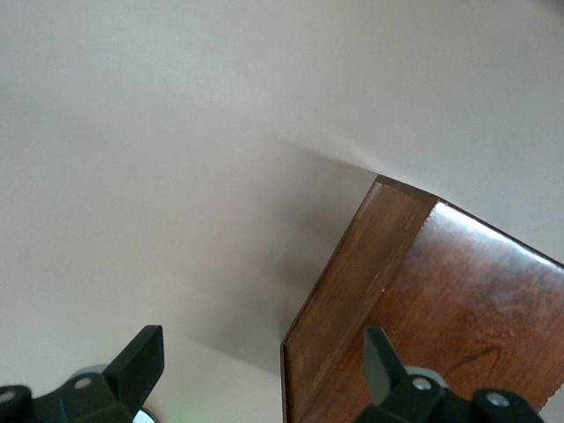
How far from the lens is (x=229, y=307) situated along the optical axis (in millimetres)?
596

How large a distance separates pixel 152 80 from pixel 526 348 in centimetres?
60.7

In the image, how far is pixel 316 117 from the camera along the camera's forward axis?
52.9 cm

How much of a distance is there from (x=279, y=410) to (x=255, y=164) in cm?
46.5

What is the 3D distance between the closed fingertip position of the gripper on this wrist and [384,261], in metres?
0.264

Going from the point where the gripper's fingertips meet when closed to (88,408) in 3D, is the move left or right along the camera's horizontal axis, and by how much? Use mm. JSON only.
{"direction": "left", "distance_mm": 43}

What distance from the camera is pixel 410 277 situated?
14.36 inches

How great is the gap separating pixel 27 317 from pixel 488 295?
711mm

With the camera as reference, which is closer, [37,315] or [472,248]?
[472,248]

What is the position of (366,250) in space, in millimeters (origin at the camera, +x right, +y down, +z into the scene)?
(110, 48, 461)

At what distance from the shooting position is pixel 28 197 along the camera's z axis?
54.2 centimetres

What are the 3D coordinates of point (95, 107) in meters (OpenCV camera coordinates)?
(-0.287, -0.165, 0.515)

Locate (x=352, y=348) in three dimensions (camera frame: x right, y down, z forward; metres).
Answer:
(0.075, 0.149, 0.382)

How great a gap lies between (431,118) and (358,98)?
0.121 metres

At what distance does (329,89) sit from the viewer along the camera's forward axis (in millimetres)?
520

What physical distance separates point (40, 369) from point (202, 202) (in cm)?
43.3

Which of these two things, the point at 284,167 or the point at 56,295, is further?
the point at 56,295

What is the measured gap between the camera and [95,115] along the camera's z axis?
51.8 centimetres

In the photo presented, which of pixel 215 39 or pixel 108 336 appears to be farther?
pixel 108 336

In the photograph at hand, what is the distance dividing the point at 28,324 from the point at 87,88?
419 millimetres

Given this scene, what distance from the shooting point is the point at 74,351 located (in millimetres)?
606

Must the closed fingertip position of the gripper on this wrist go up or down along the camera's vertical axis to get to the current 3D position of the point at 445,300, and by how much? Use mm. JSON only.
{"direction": "down", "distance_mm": 32}

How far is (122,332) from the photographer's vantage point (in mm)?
601

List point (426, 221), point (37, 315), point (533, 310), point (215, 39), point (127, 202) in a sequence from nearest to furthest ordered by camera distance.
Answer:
point (426, 221) < point (533, 310) < point (215, 39) < point (127, 202) < point (37, 315)

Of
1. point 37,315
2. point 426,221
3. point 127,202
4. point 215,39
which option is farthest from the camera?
point 37,315

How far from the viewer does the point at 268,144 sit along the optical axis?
0.536 metres

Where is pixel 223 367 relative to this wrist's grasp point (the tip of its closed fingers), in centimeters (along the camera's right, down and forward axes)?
(-10.2, 21.7, 45.8)
